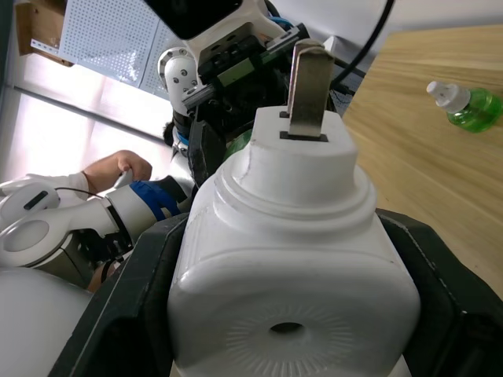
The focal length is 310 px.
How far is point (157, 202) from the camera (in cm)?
31.4
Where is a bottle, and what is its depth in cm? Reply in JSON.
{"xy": [474, 109], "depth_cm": 33.0}
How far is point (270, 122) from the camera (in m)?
0.07
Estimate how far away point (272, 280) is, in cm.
5.9
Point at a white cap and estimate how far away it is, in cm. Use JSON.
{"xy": [453, 97], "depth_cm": 32.6}
